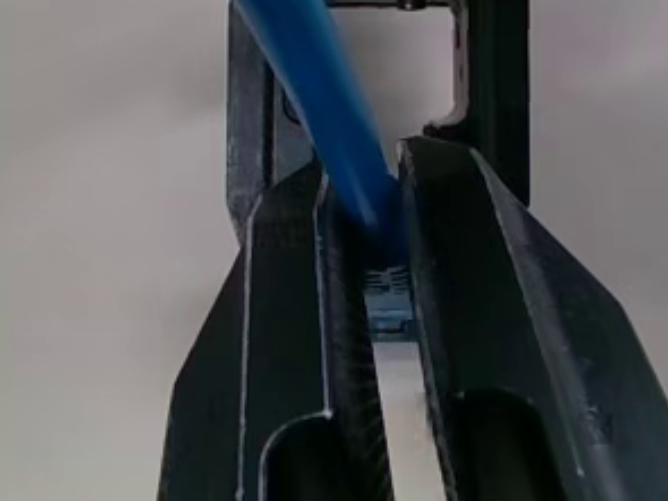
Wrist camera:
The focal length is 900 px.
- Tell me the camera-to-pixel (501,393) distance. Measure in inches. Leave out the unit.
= 2.6
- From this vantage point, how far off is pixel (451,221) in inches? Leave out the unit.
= 3.1
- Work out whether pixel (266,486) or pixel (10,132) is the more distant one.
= pixel (10,132)
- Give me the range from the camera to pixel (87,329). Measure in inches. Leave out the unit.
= 6.5
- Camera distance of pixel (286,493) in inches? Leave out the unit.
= 2.5
